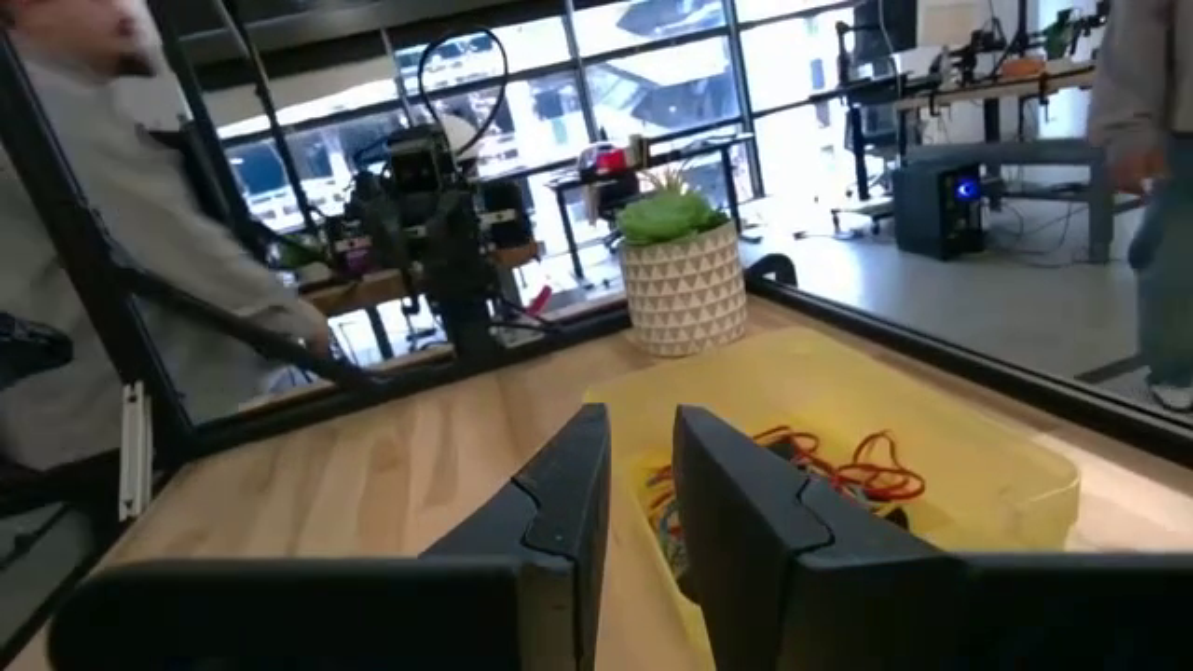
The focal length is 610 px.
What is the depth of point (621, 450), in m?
0.48
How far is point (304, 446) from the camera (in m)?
0.67
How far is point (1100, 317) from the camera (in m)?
2.38
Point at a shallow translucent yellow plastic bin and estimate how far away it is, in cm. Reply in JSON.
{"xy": [789, 379], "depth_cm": 49.7}
